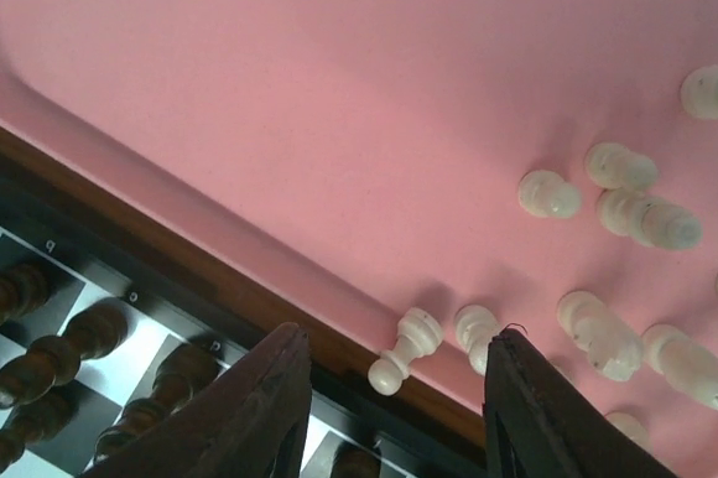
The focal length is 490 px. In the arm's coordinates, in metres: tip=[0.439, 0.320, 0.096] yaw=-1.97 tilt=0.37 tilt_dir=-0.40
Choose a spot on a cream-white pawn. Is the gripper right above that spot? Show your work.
Cream-white pawn: pixel (419, 339)
Spot straight below the gripper: (403, 259)
Error right in the image ≈ 0.005 m
Error up in the image ≈ -0.023 m
Image right, in the arm's axes = (cos(yaw), sin(yaw)) = (cos(-1.97), sin(-1.97)) = (-0.389, -0.921)
Image up, in the arm's axes = (-sin(yaw), cos(yaw)) = (0.921, -0.389)
Move = error right · image right + error up · image up = 0.005 · (-0.389, -0.921) + (-0.023) · (0.921, -0.389) = (-0.023, 0.004) m
Goal = tip + move = (0.439, 0.320) + (-0.023, 0.004) = (0.416, 0.324) m
Length of the move = √((-0.023)² + 0.004²) = 0.023 m
Lined up (within 0.02 m)? 0.023 ≥ 0.02, so no
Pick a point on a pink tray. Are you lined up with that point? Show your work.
Pink tray: pixel (317, 76)
Spot straight below the gripper: (403, 259)
Error right in the image ≈ -0.030 m
Error up in the image ≈ 0.063 m
Image right, in the arm's axes = (cos(yaw), sin(yaw)) = (cos(-1.97), sin(-1.97)) = (-0.389, -0.921)
Image up, in the arm's axes = (-sin(yaw), cos(yaw)) = (0.921, -0.389)
Move = error right · image right + error up · image up = -0.030 · (-0.389, -0.921) + 0.063 · (0.921, -0.389) = (0.070, 0.003) m
Goal = tip + move = (0.439, 0.320) + (0.070, 0.003) = (0.509, 0.323) m
Length of the move = √(0.070² + 0.003²) = 0.070 m
Lined up (within 0.02 m)? 0.070 ≥ 0.02, so no
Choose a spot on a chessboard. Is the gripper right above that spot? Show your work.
Chessboard: pixel (112, 380)
Spot straight below the gripper: (403, 259)
Error right in the image ≈ -0.098 m
Error up in the image ≈ -0.039 m
Image right, in the arm's axes = (cos(yaw), sin(yaw)) = (cos(-1.97), sin(-1.97)) = (-0.389, -0.921)
Image up, in the arm's axes = (-sin(yaw), cos(yaw)) = (0.921, -0.389)
Move = error right · image right + error up · image up = -0.098 · (-0.389, -0.921) + (-0.039) · (0.921, -0.389) = (0.002, 0.105) m
Goal = tip + move = (0.439, 0.320) + (0.002, 0.105) = (0.441, 0.425) m
Length of the move = √(0.002² + 0.105²) = 0.105 m
Lined up (within 0.02 m)? 0.105 ≥ 0.02, so no
